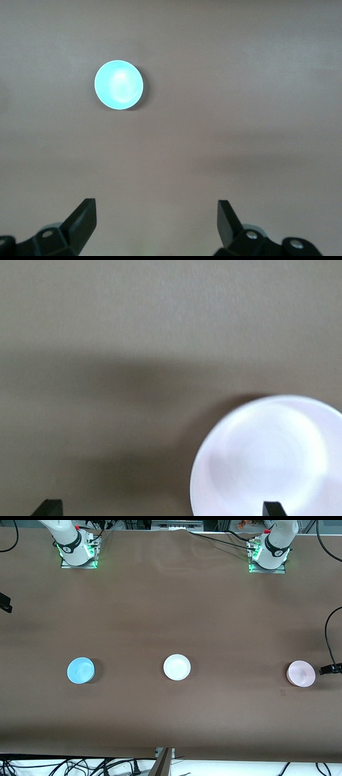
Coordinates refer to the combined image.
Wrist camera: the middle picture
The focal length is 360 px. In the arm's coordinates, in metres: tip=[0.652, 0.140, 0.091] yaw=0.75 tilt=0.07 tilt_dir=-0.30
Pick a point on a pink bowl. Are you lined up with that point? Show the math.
Pink bowl: at (284, 472)
Where the gripper would land: (167, 439)
Gap right in the image ~ 0.087 m
Gap up in the image ~ -0.028 m
Image right, in the arm's axes = (cos(yaw), sin(yaw)) = (cos(0.75), sin(0.75)) = (0.732, 0.682)
Image up, in the arm's axes = (-sin(yaw), cos(yaw)) = (-0.682, 0.732)
Move = gap right * image right + gap up * image up = 0.087 * (0.732, 0.682) + (-0.028) * (-0.682, 0.732) = (0.083, 0.039) m
New position = tip + move = (0.652, 0.140) + (0.083, 0.039) = (0.735, 0.179) m
Distance to move = sqrt(0.083**2 + 0.039**2) = 0.092 m
Lined up (within 0.02 m)? 0.092 >= 0.02, so no
